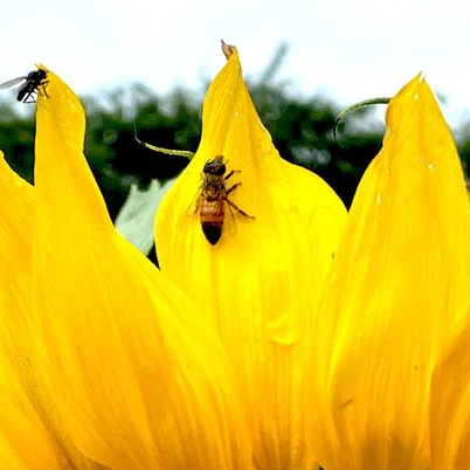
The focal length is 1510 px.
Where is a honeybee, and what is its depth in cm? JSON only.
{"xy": [215, 198], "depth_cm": 21.8}
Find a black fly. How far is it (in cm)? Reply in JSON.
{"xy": [28, 84], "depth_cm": 22.2}
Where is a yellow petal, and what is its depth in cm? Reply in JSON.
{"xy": [129, 343], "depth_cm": 21.7}
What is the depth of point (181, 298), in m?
0.219
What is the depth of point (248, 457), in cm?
22.7
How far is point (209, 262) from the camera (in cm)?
22.5
